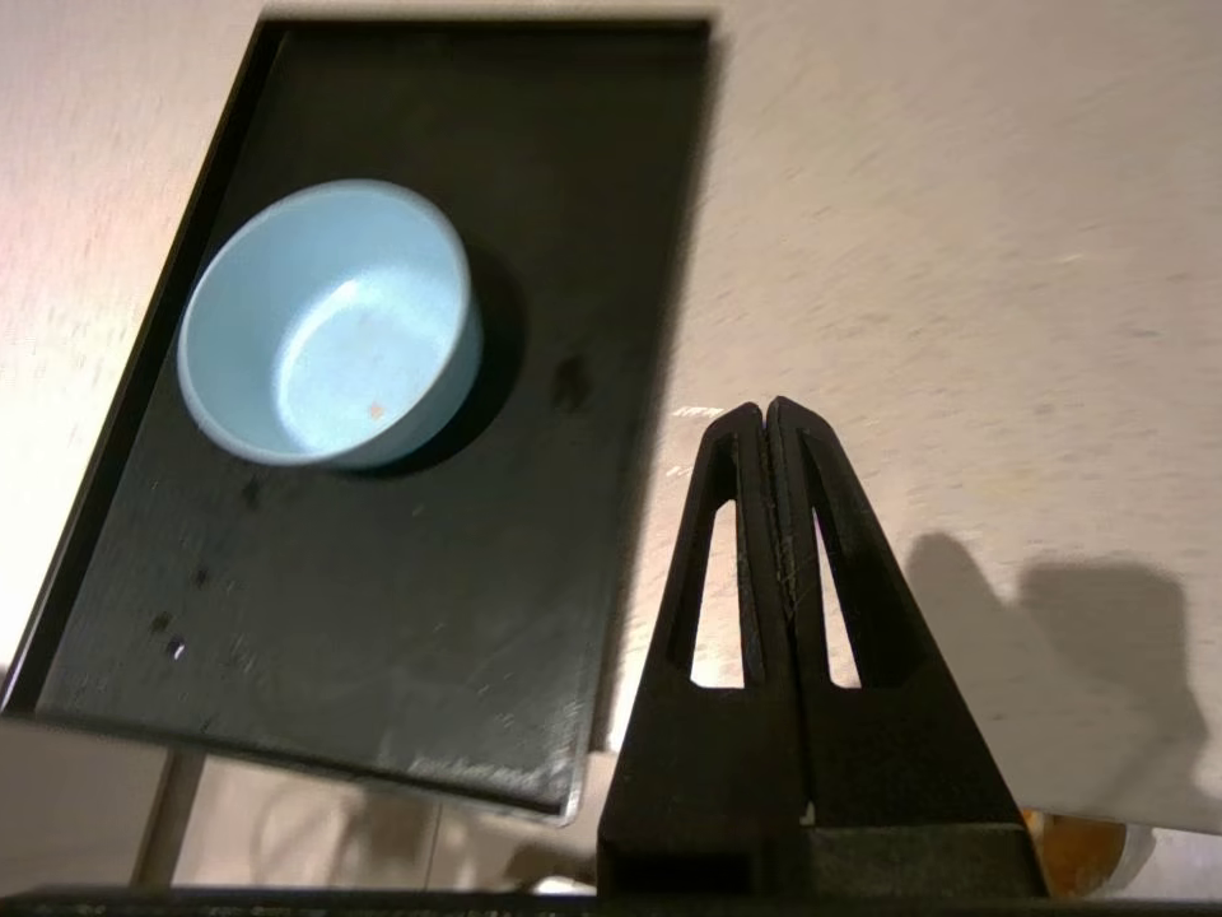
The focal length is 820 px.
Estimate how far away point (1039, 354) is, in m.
0.34
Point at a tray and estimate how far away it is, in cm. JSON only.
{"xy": [391, 599], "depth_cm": 33.2}
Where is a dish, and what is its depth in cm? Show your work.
Location: (329, 326)
Edge pixels: (178, 325), (481, 325)
Span in pixels = 481 - 178 = 303 px
True span ≈ 13.3 cm
Depth = focal length · true span / span in pixels = 820 · 13.3 / 303 = 36.0 cm
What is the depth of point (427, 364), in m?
0.36
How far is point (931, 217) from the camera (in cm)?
36.7
